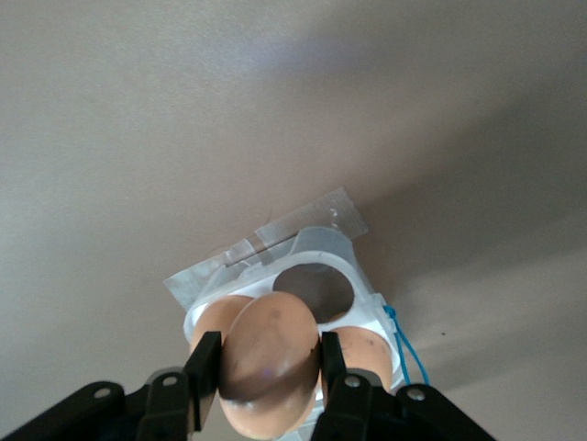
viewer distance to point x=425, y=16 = 149 millimetres
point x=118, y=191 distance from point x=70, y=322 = 123 millimetres
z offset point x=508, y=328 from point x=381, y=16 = 63 millimetres
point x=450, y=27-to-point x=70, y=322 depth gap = 109 millimetres
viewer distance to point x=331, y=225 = 197 millimetres
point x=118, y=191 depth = 205 millimetres
